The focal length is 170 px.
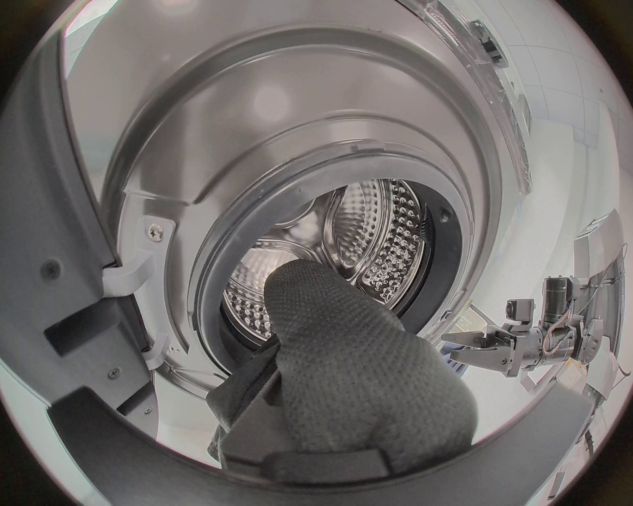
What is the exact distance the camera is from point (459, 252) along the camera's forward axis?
172 mm

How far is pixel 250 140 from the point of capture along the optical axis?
71 millimetres

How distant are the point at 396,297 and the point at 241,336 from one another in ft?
0.89

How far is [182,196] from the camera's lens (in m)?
0.07

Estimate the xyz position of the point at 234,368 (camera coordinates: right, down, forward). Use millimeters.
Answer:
(-84, 118, 143)

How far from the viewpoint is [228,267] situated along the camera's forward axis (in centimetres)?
9.2

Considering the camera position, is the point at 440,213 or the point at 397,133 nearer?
the point at 397,133

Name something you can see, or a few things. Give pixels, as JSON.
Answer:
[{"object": "black garment", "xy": [356, 369]}, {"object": "drum", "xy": [376, 225]}]

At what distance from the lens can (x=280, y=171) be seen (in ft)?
0.27

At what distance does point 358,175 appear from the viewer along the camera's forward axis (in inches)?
3.48

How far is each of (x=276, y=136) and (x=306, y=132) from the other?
0.02 metres

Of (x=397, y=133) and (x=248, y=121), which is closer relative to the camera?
(x=248, y=121)

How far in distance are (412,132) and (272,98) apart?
3.57 inches

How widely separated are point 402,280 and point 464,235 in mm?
164

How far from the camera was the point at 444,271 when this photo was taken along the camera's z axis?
20.7 centimetres

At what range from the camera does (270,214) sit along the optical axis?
0.09 m

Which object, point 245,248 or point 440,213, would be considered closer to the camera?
point 245,248

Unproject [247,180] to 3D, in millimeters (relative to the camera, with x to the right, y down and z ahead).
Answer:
(-35, -37, 79)
